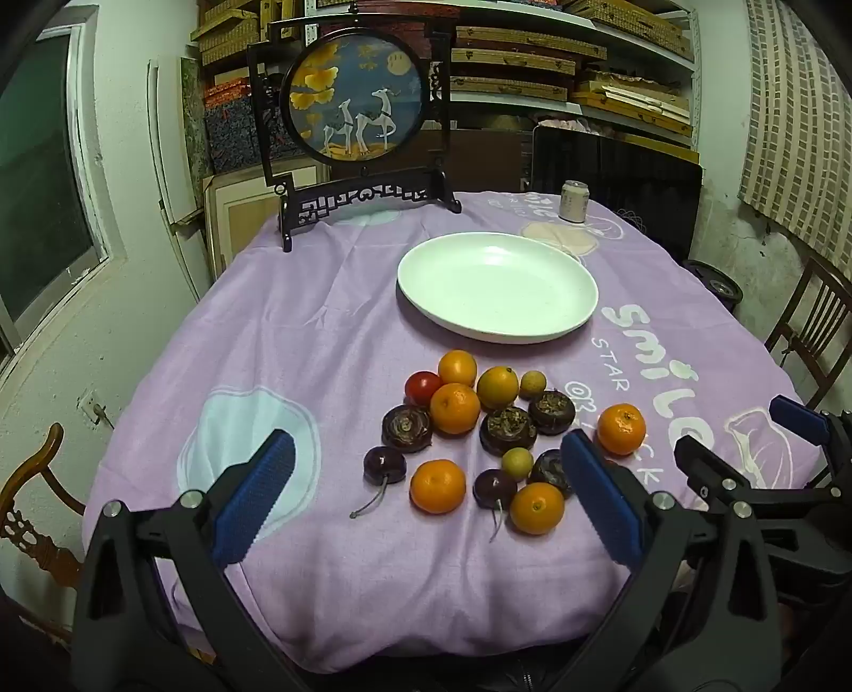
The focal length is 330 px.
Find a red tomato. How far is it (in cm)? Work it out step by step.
Position in the image: (421, 385)
Opposite edges: (412, 401), (431, 372)
Size in pixels = sqrt((431 - 412)^2 + (401 - 372)^2) = 35 px
Physical size: about 2.9 cm
Depth = focal length * physical size / size in pixels = 330 * 2.9 / 35 = 27.3 cm
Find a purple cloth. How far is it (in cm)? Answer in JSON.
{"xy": [309, 339], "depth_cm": 35.4}
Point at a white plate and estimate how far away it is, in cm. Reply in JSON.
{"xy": [489, 287], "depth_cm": 42.5}
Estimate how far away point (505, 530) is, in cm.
18.9
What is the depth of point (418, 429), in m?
0.245
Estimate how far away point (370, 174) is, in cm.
62.3
